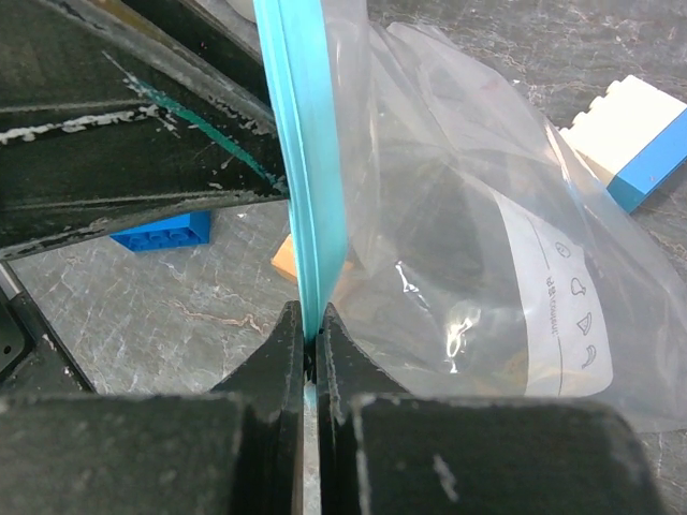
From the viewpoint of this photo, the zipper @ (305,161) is 3.8 inches away.
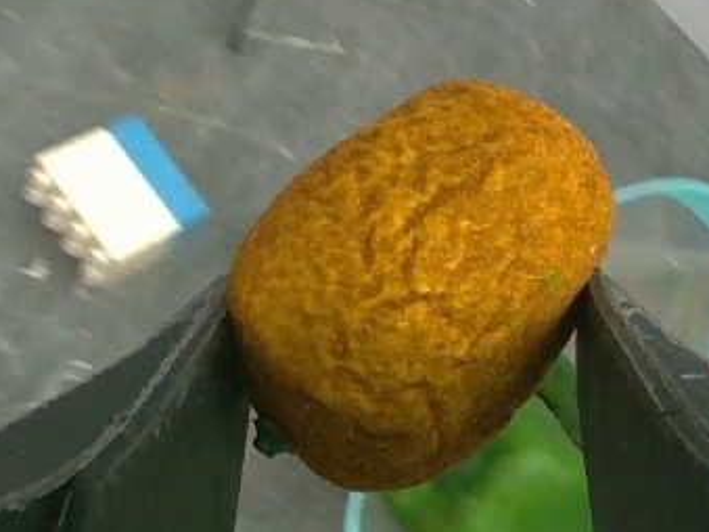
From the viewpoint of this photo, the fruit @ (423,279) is 4.6 inches away.
